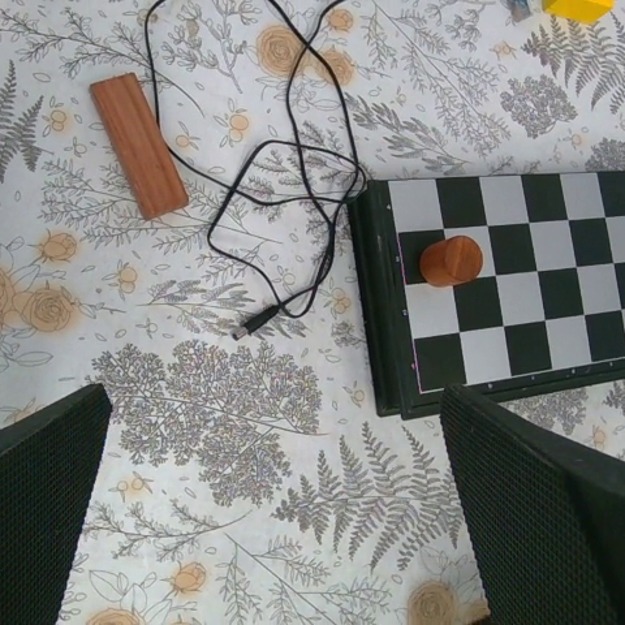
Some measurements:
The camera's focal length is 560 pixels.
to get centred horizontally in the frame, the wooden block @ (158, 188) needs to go right.
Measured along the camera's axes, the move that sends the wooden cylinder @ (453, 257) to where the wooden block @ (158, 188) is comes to 0.184 meters left, 0.044 meters up and 0.007 meters forward.
